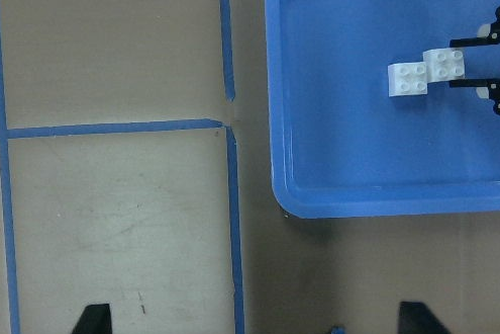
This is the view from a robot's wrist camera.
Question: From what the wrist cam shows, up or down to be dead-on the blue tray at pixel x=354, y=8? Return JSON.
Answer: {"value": "up"}

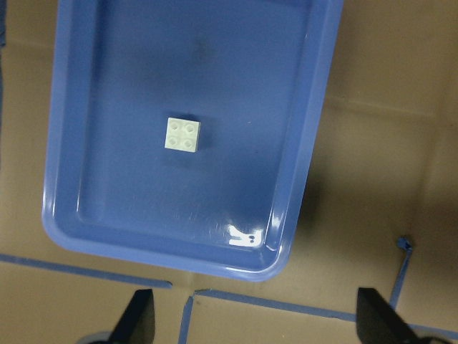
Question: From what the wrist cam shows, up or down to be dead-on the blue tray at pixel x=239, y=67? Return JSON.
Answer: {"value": "up"}

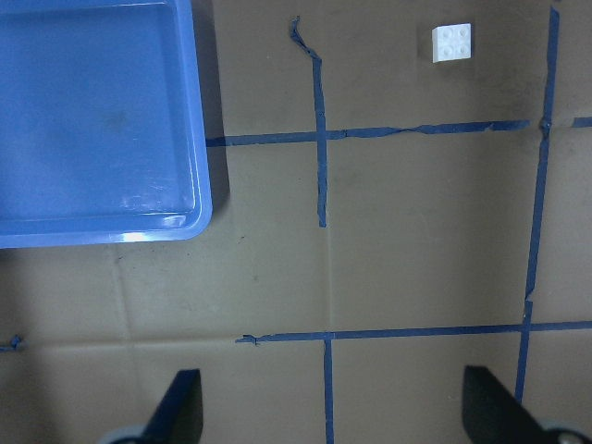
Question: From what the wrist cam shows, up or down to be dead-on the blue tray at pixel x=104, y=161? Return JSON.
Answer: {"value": "up"}

